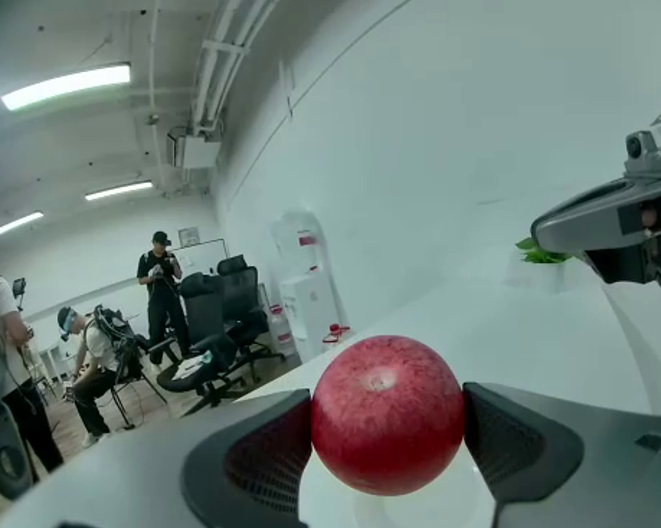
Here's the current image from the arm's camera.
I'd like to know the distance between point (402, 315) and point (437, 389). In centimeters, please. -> Around 59.7 cm.
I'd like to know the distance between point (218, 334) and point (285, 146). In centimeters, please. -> Around 154.8 cm.
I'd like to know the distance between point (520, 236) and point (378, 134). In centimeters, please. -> Around 81.9 cm.
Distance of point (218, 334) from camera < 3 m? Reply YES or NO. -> YES
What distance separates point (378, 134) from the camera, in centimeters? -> Close to 100.4 cm.
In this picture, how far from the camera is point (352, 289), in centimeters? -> Approximately 141.7 cm.
